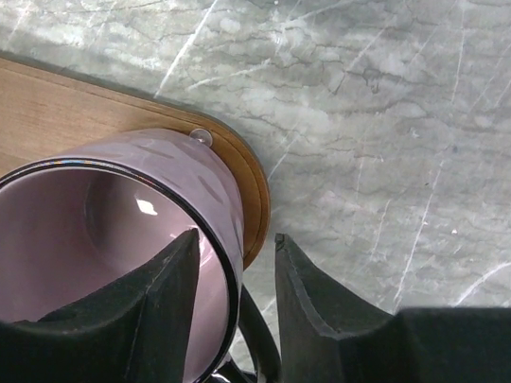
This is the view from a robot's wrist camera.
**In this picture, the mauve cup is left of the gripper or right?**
Left

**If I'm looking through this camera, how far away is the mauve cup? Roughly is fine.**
18 centimetres

